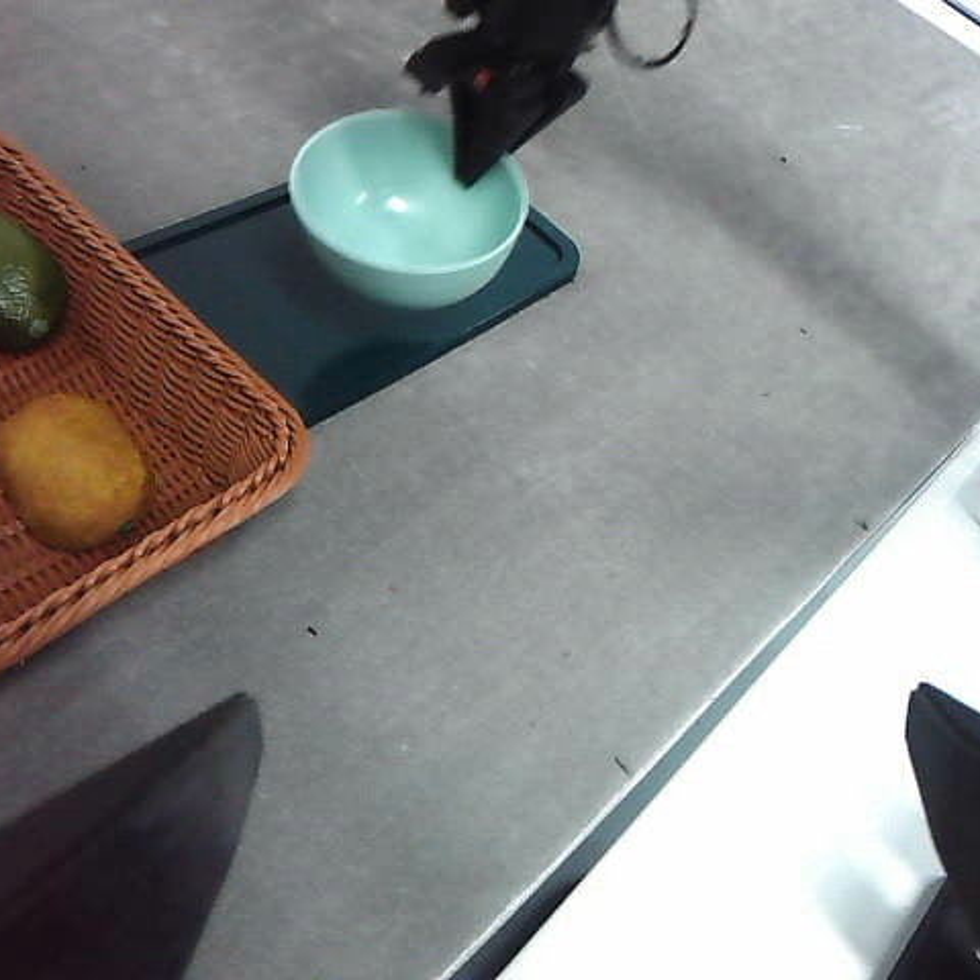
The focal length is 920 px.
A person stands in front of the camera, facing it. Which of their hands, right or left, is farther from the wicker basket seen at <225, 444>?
Left

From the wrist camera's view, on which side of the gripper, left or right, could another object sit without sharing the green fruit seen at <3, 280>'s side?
Right

